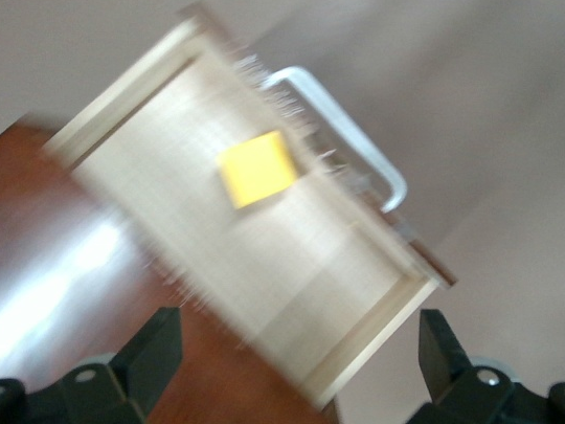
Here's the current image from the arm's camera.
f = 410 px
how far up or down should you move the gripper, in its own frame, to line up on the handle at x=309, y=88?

It's 14.4 centimeters up.

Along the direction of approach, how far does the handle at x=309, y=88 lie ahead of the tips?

36.6 centimeters along the approach axis.

